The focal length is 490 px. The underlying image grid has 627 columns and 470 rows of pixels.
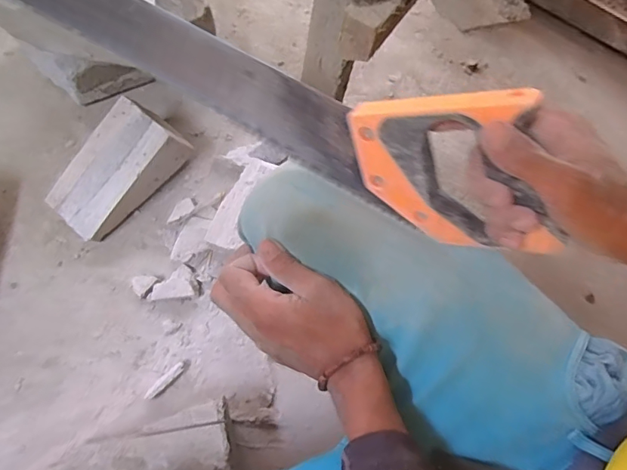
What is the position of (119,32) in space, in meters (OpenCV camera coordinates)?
(-0.163, -0.171, 0.413)

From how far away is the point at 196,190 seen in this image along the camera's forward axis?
0.782m

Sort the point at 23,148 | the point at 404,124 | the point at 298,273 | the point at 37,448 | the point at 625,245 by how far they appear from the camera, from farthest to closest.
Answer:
1. the point at 23,148
2. the point at 37,448
3. the point at 298,273
4. the point at 404,124
5. the point at 625,245

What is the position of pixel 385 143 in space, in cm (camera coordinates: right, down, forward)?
(5.0, -6.4, 34.1)

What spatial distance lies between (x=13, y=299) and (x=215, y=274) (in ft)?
0.946

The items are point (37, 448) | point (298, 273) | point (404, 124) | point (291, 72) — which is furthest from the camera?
point (291, 72)

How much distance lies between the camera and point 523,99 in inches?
11.23

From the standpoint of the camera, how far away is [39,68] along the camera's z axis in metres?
0.839

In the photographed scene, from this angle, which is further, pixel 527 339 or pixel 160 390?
pixel 160 390

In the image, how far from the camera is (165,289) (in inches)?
27.77

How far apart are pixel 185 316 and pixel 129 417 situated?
148 millimetres

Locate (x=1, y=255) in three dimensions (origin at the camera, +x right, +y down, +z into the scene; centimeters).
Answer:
(-46.8, 3.0, 73.5)

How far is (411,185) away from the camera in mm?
351

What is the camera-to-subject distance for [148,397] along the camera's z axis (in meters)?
0.655

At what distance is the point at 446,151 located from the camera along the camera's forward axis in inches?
13.17

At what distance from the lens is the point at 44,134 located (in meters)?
0.798

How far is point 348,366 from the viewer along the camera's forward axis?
35.3 centimetres

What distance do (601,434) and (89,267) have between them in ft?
2.168

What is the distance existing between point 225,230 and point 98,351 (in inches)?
9.47

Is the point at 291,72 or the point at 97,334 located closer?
the point at 97,334

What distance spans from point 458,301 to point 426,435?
0.109 meters

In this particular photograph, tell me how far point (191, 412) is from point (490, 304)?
0.372 metres
